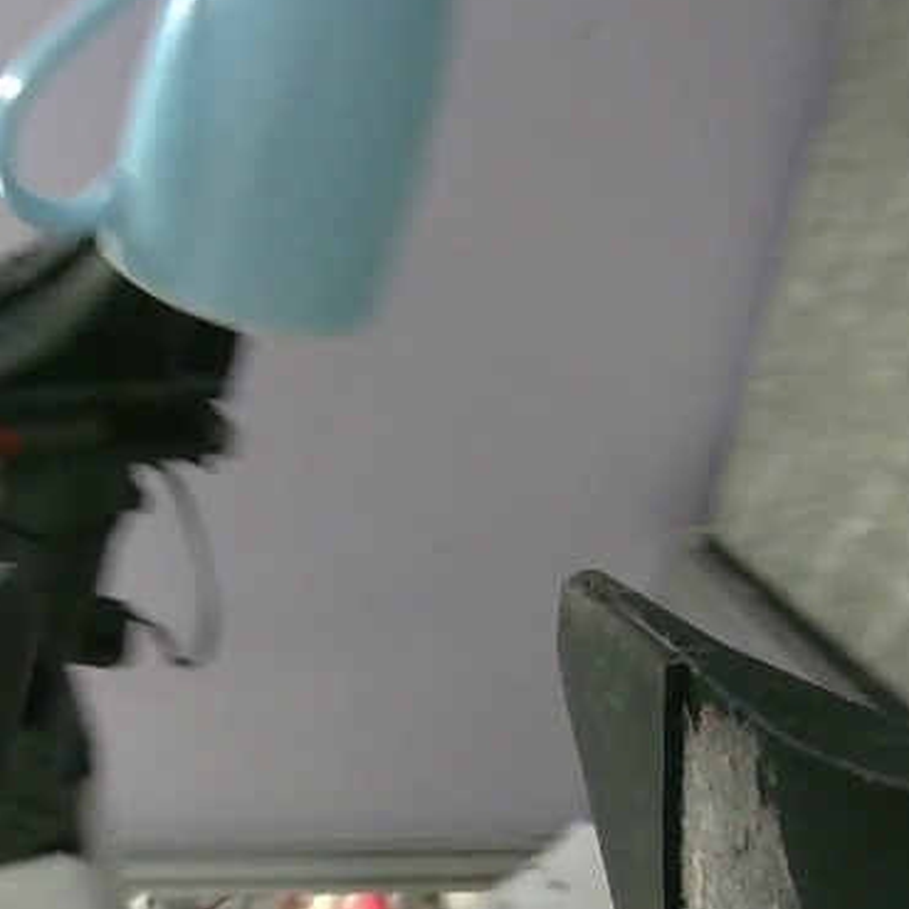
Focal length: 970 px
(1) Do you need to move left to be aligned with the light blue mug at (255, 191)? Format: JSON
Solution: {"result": true}
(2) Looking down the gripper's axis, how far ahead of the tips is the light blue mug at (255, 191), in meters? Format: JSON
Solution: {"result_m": 0.123}
